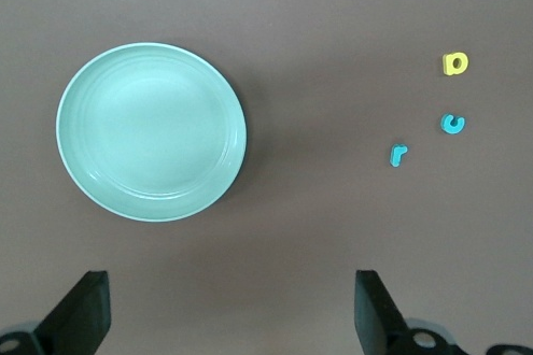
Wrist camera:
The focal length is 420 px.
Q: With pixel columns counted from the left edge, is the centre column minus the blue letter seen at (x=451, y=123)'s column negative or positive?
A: negative
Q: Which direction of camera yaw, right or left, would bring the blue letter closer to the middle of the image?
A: right
